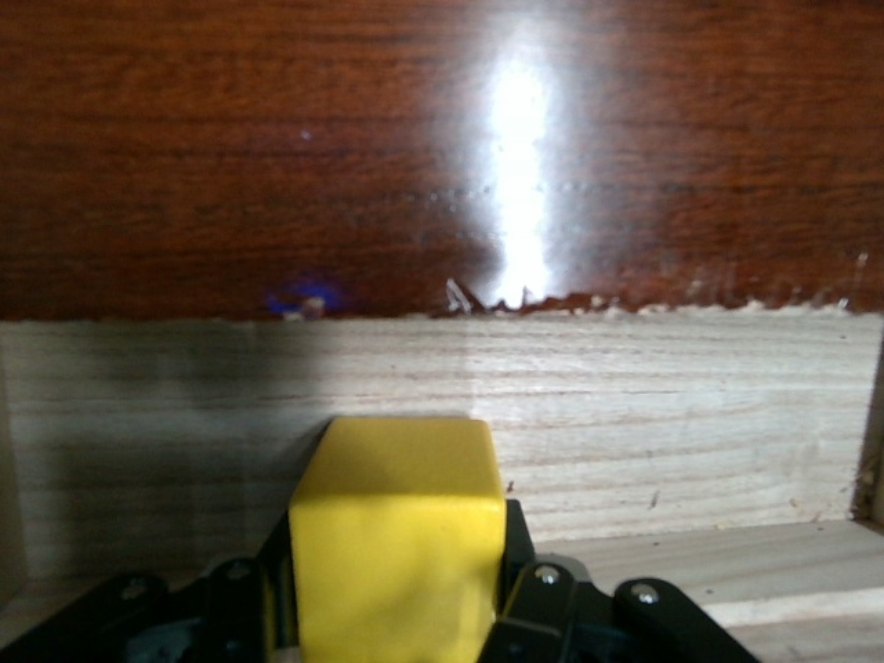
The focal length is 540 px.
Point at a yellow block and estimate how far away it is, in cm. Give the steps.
Location: (397, 511)
Edges: (292, 540), (503, 540)
Span in the image = 503 - 292 = 211 px
Physical span ≈ 4.8 cm
Distance from the camera = focal length · physical span / span in the image = 540 · 4.8 / 211 = 12.3 cm
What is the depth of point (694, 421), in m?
0.192
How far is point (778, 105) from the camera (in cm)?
8.5
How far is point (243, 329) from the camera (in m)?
0.161
